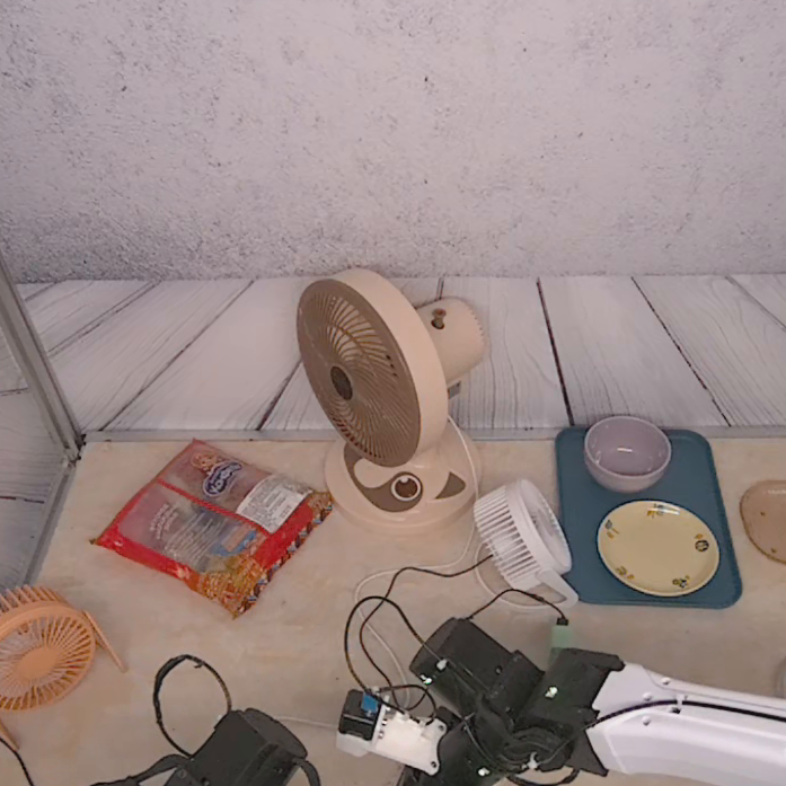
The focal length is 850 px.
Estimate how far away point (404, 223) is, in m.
1.03
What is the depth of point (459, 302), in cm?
106.9
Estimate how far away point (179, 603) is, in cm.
104.7
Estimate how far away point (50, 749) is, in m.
0.92
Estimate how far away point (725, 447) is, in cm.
122.7
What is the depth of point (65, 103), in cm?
91.4
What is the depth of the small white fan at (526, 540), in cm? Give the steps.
Actual span ≈ 14.7 cm
Opposite edges: (498, 484), (554, 595)
Span in pixels = √((554 − 498)² + (595 − 484)²) = 124 px
Depth = focal length × actual span / span in pixels = 850 × 14.7 / 124 = 100.8 cm
